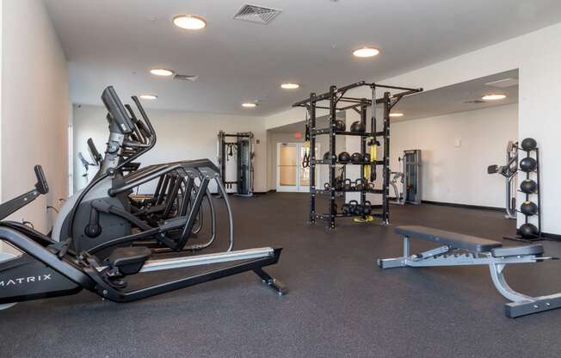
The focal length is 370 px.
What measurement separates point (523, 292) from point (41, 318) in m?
3.01

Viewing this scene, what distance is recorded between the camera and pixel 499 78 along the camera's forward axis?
506cm

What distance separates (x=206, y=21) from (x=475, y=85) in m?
3.99

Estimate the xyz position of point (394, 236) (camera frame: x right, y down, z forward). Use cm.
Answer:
(142, 71, 461)

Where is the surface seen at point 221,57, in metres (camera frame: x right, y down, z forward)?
(-0.86, -1.78, 5.42)

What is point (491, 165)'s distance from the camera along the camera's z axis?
6.96 meters

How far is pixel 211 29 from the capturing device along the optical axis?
14.2 feet

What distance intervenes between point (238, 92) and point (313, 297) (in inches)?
243

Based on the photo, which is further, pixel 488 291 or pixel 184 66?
pixel 184 66

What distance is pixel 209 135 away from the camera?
11.0 metres

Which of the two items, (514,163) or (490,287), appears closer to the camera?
(490,287)

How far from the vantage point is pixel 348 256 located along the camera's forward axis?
11.6 feet

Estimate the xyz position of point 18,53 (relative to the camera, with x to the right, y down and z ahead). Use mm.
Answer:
(-1919, -917, 2707)

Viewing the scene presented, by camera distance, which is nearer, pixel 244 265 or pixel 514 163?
pixel 244 265

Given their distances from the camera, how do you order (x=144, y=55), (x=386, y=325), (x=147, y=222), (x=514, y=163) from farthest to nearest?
(x=514, y=163), (x=144, y=55), (x=147, y=222), (x=386, y=325)

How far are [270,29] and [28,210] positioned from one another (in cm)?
306

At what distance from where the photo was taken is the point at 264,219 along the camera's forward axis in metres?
6.05

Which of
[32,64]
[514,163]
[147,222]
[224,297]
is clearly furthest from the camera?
[514,163]

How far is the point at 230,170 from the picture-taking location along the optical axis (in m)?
11.3

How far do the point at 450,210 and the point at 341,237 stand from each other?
4159 millimetres

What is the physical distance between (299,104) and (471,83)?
253 centimetres

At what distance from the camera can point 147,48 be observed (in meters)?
5.04

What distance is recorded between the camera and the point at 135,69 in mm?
6102
